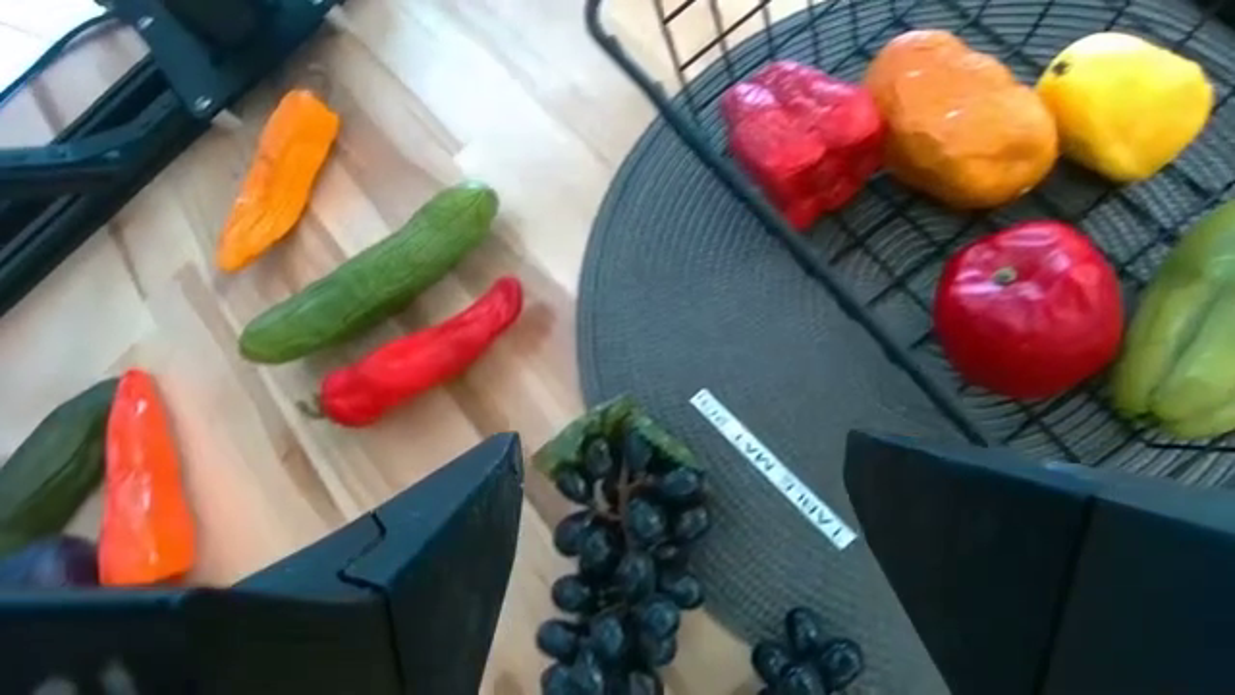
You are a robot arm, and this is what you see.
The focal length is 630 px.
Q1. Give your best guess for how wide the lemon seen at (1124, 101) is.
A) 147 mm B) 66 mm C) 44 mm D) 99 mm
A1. B

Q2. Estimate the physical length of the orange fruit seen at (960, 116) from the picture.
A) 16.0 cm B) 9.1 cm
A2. B

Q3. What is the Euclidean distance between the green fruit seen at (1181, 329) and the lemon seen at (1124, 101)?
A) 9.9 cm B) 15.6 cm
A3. A

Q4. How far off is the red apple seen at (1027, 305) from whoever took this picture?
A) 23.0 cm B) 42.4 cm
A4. A

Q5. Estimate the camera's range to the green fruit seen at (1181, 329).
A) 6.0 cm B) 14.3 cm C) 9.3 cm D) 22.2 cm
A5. D

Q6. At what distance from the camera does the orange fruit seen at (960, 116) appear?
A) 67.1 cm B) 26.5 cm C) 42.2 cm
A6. B

